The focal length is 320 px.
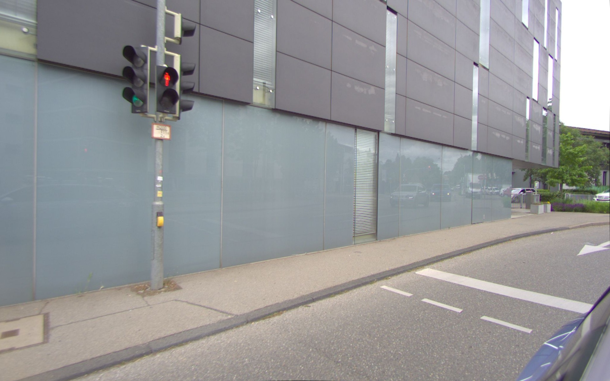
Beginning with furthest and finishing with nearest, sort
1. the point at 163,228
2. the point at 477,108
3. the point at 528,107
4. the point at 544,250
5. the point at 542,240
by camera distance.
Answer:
the point at 528,107 → the point at 477,108 → the point at 542,240 → the point at 544,250 → the point at 163,228

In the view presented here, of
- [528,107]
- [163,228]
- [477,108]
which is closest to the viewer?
[163,228]

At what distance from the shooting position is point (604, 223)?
12.5 metres

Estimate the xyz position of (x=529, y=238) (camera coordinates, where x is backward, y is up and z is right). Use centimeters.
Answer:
(-882, -139, 638)

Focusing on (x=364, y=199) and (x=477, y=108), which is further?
(x=477, y=108)

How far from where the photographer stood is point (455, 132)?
420 inches

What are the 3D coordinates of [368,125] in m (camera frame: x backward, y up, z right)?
(-7.88, 1.48, 1.68)

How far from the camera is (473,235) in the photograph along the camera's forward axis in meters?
9.04

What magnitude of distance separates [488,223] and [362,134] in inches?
282

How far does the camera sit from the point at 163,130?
4.43 metres

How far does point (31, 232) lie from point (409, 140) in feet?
28.3

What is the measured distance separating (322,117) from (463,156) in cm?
706

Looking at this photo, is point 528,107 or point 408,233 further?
point 528,107

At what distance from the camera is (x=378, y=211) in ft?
27.9

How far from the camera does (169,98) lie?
168 inches

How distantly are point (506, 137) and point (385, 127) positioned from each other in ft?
29.2

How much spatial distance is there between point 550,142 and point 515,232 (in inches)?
505

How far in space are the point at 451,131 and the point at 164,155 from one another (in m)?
9.31

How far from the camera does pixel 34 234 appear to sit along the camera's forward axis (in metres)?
3.90

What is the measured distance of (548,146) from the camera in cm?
1854

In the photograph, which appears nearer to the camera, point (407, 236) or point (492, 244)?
point (492, 244)

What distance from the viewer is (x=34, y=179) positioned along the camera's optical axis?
392 cm

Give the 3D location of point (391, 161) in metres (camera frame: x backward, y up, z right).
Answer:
(-8.70, 0.69, 2.49)
